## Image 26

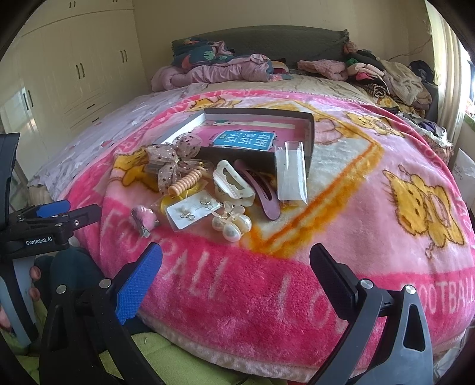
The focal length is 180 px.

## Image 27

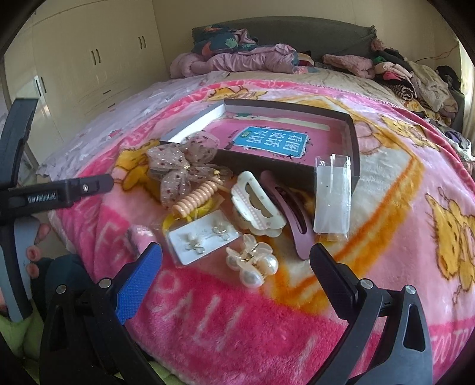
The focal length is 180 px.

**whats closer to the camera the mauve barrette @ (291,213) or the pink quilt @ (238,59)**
mauve barrette

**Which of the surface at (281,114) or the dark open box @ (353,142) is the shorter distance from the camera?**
dark open box @ (353,142)

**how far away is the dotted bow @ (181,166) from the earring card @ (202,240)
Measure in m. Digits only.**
0.09

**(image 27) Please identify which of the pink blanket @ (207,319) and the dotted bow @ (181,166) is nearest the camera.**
pink blanket

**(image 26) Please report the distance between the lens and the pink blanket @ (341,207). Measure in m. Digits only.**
0.22

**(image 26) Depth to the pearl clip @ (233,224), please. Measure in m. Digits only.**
0.20

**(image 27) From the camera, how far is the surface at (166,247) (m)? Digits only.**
0.19

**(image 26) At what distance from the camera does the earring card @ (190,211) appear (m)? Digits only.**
0.23

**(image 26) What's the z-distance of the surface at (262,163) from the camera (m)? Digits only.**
0.28

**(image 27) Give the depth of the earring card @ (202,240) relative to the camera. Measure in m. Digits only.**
0.18

